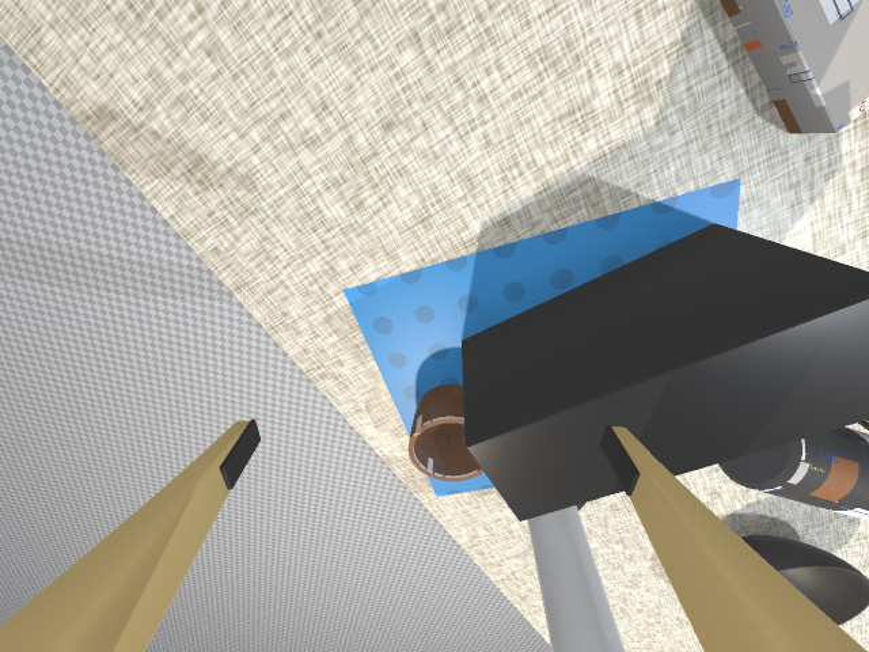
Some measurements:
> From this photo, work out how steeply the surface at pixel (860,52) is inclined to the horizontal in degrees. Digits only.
0
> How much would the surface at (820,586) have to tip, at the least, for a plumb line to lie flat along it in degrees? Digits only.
36
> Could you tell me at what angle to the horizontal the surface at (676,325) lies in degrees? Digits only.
90
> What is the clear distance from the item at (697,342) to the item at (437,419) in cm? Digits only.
0.9
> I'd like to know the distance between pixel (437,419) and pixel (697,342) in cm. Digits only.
18.6
